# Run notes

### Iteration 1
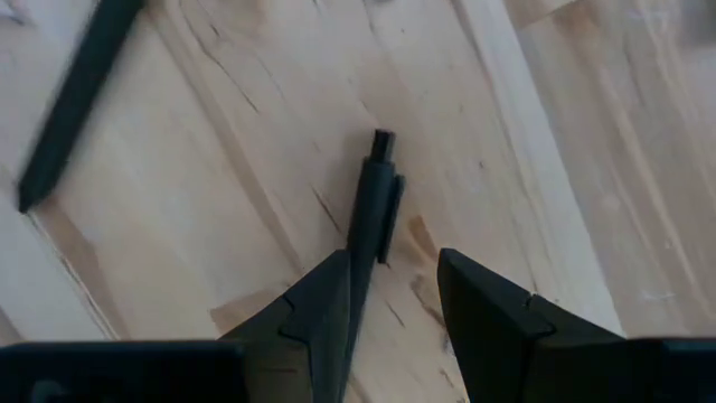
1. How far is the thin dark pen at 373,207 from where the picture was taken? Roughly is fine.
11 cm
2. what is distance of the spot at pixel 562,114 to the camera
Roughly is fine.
10 cm

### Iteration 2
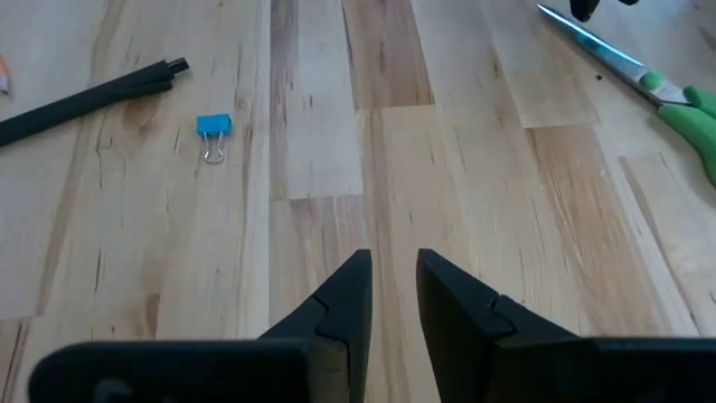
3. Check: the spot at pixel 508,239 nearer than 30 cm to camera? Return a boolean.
true
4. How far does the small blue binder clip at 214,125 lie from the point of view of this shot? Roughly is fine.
18 cm

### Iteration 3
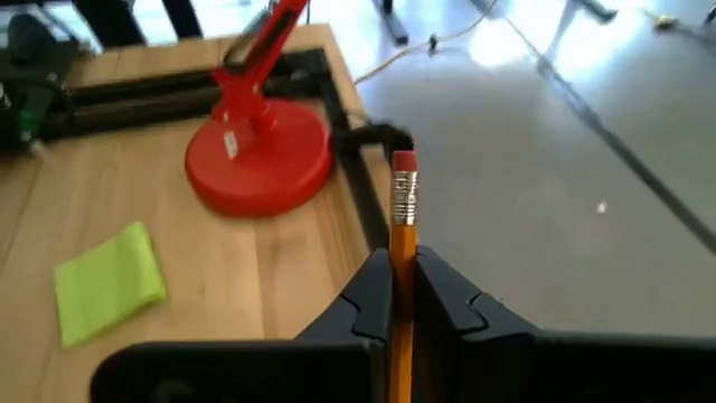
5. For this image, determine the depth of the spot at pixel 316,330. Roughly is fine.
6 cm
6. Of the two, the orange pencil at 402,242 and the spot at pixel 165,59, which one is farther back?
the spot at pixel 165,59
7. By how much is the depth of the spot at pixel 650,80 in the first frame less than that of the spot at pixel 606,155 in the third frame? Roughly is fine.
144 cm
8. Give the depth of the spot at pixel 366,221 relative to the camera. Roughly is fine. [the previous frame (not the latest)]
17 cm
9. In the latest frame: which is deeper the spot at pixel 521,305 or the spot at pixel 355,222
the spot at pixel 521,305
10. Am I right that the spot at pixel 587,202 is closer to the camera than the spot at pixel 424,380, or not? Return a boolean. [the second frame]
false
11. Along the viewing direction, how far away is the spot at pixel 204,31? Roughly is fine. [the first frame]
11 cm
